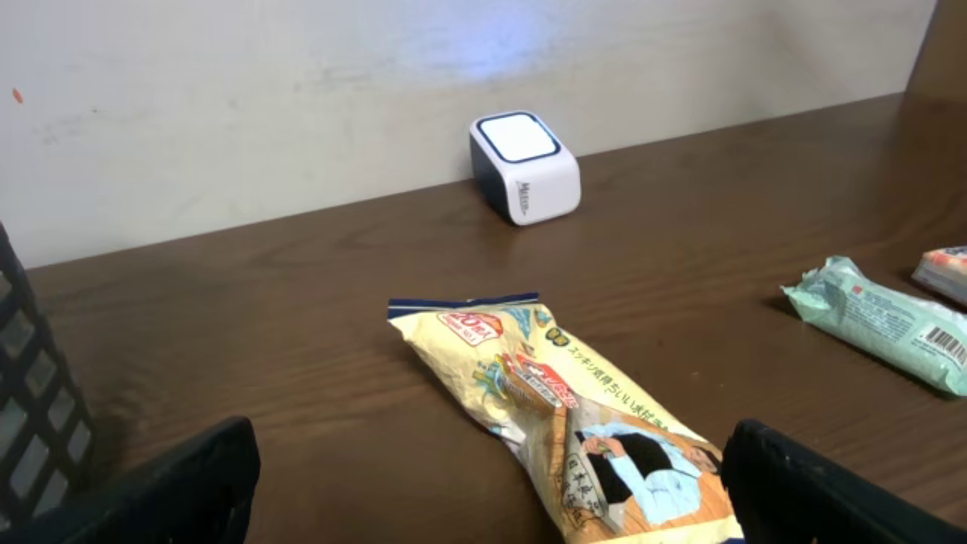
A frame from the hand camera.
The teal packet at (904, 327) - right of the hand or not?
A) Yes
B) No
A
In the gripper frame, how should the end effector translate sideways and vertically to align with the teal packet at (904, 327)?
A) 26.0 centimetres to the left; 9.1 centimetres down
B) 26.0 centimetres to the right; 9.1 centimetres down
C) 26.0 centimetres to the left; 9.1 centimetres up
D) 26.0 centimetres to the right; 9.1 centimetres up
B
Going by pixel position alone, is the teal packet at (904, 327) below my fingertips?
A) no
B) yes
A
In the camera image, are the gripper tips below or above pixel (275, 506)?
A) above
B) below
A
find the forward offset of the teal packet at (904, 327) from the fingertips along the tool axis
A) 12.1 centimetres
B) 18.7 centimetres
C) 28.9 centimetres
B
